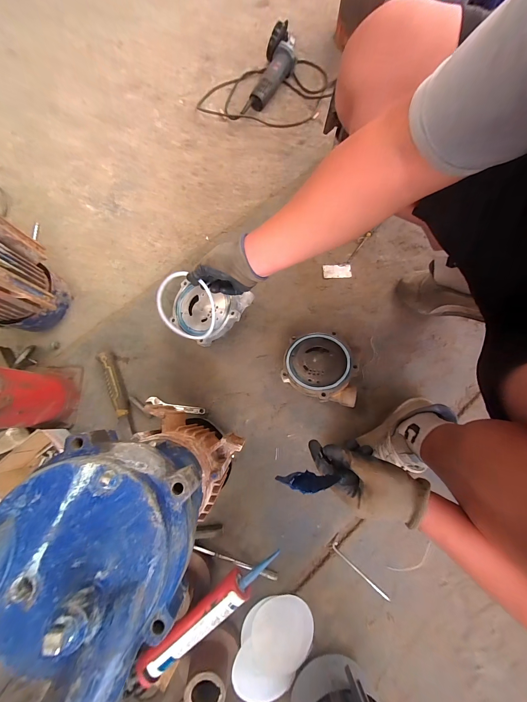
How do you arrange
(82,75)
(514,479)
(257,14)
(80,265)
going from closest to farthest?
1. (514,479)
2. (80,265)
3. (82,75)
4. (257,14)

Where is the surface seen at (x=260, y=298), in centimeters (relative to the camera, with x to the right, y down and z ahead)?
(-0.8, -14.3, 72.0)

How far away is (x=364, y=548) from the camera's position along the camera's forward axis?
59.5 cm

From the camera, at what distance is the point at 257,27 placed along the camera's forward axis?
3.376 feet

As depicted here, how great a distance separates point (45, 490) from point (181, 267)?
0.648 metres

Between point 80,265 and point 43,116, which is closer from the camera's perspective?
point 80,265

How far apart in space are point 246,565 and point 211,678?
0.540 feet

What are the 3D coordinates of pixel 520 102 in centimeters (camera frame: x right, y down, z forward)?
(18.1, -17.5, 18.5)

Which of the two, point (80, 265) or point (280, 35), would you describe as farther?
point (280, 35)

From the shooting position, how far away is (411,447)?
498 millimetres

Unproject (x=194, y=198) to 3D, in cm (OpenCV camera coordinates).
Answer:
(-21.3, -47.3, 81.7)

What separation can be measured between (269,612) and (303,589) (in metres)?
0.084

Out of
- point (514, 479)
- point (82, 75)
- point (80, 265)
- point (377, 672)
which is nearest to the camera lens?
point (514, 479)

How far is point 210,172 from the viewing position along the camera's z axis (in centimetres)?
84.2

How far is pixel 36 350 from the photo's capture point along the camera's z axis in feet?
2.257

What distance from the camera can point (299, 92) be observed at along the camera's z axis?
93.0cm

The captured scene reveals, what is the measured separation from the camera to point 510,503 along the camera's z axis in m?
0.238

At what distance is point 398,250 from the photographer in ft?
2.549

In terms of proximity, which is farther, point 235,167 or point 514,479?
point 235,167

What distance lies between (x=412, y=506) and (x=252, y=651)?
48.3 centimetres

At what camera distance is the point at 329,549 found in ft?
1.950

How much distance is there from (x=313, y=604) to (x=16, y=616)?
23.28 inches

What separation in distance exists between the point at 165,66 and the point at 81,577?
1448mm
